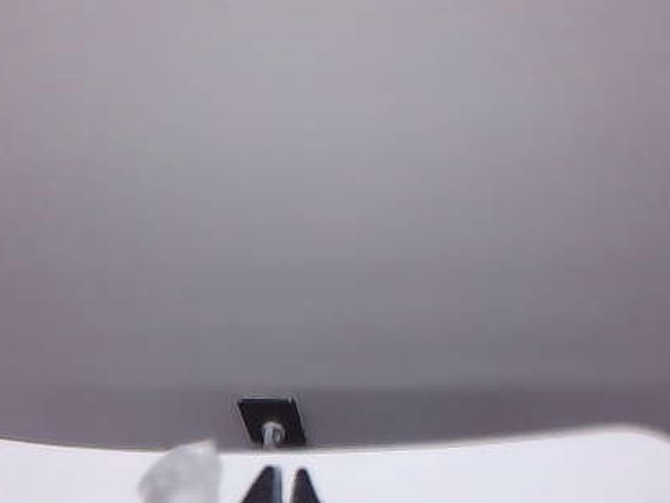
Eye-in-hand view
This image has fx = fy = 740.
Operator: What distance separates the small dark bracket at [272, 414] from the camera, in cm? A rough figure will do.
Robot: Its depth is about 102 centimeters.
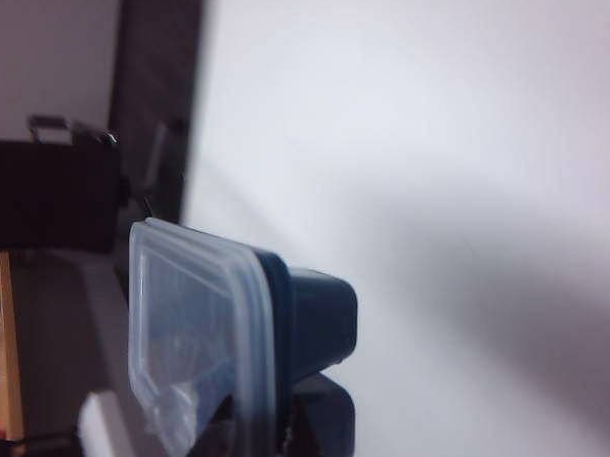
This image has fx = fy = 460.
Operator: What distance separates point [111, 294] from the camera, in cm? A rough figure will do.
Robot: Its depth is about 233 centimeters.
